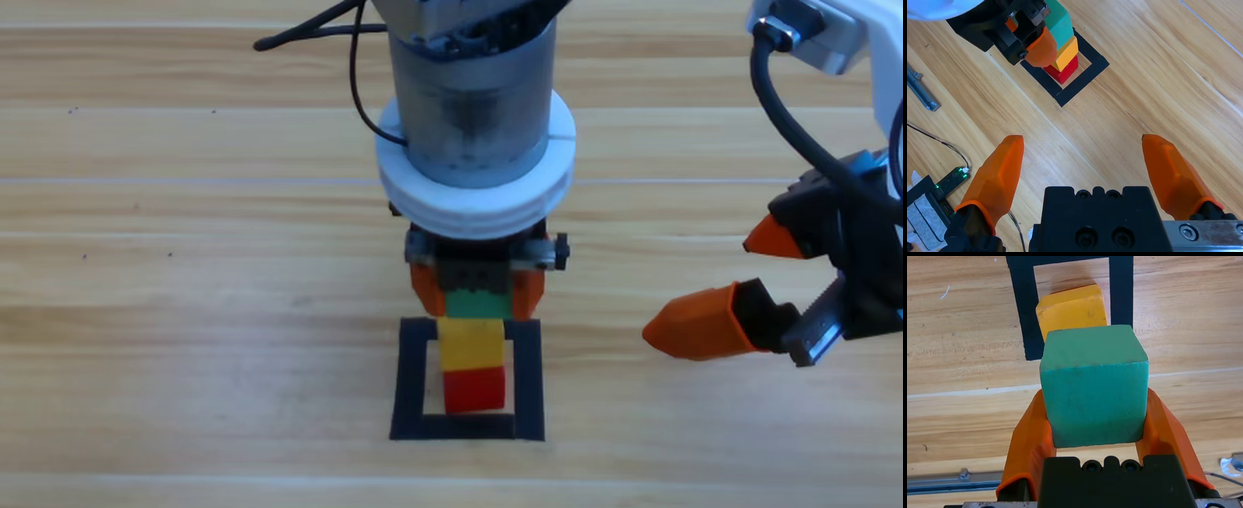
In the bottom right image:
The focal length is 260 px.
| the matte teal-green cube at pixel x=1094, y=387 real width | 4.0 centimetres |
| sensor-to-matte teal-green cube at pixel x=1094, y=387 distance | 10.0 centimetres |
